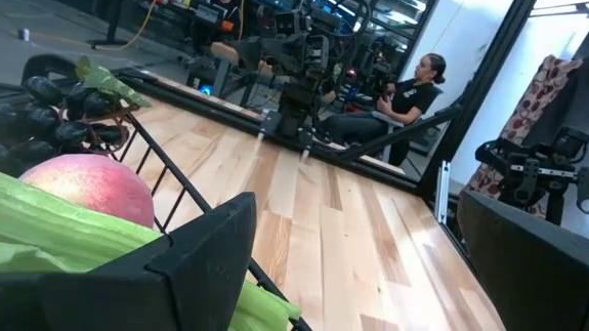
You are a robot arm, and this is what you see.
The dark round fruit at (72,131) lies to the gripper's left.
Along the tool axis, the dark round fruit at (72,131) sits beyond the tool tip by 4.3 in.
